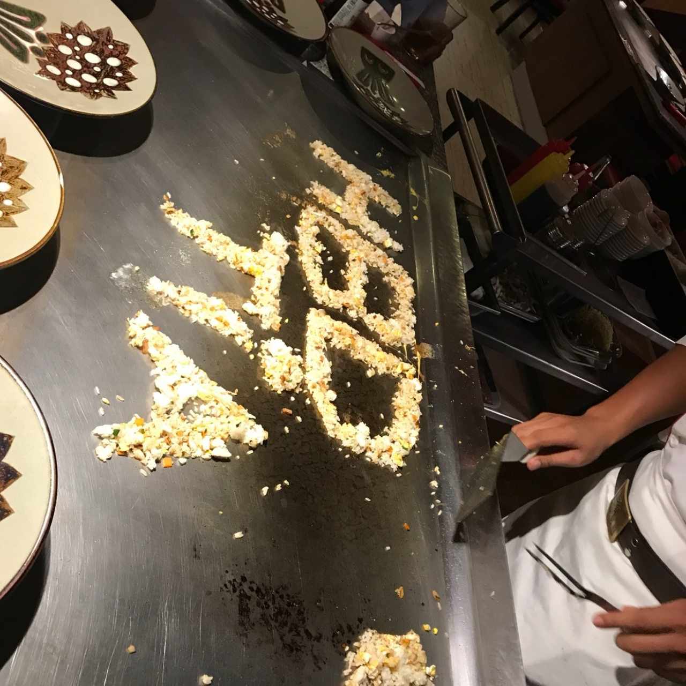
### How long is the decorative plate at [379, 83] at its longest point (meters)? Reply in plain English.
Estimated 0.27 metres.

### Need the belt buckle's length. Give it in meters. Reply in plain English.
0.09 metres, roughly.

